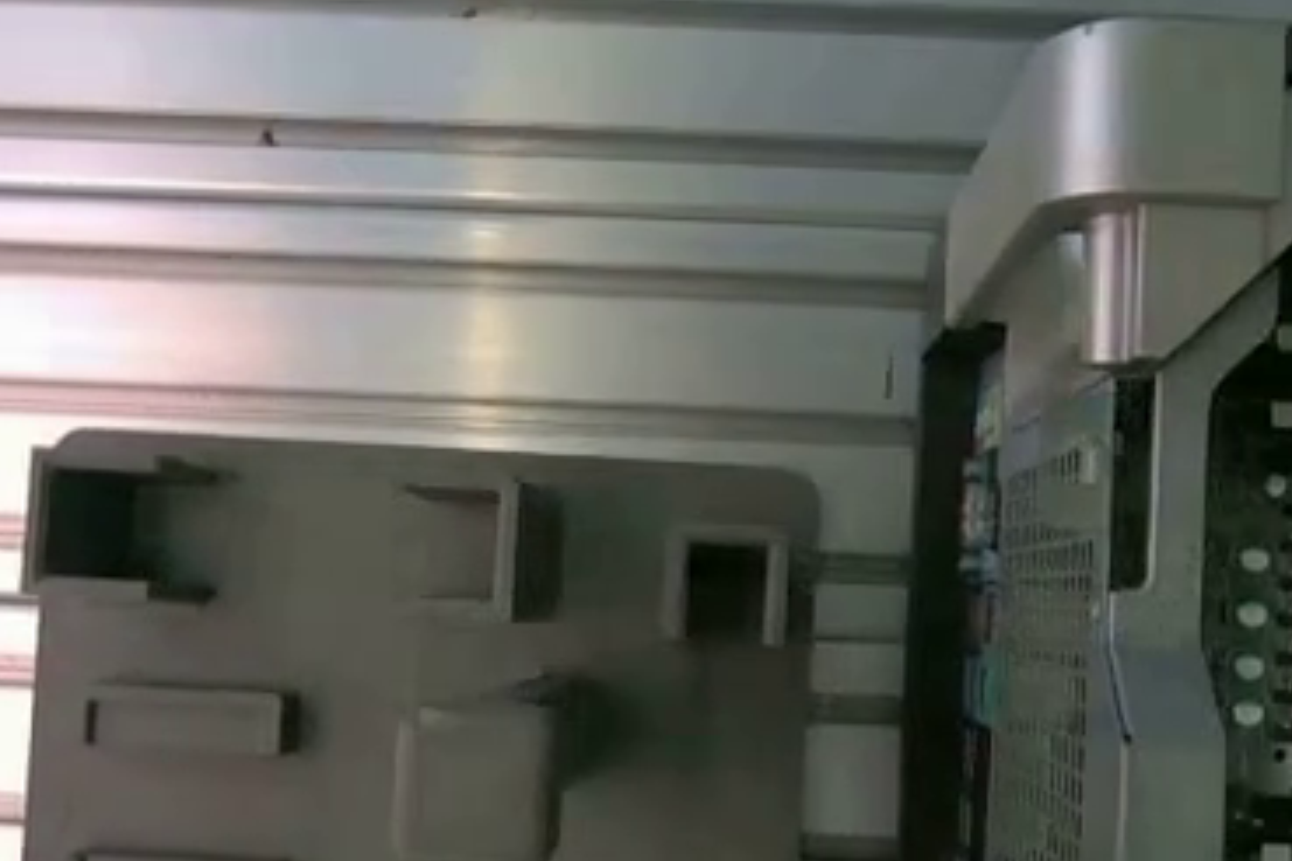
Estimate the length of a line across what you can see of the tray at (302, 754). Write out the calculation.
Real size ≈ 21.9 cm
Edges: (26, 799), (810, 828)
Size in the image = √((810 - 26)² + (828 - 799)²) = 785 px
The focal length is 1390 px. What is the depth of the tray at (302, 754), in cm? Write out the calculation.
Distance from the camera = focal length · real size / size in the image = 1390 · 21.9 / 785 = 38.8 cm
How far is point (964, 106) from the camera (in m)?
0.397
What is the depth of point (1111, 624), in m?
0.241
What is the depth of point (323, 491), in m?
0.389
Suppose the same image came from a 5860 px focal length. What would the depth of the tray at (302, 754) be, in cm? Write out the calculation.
Distance from the camera = focal length · real size / size in the image = 5860 · 21.9 / 785 = 163.5 cm
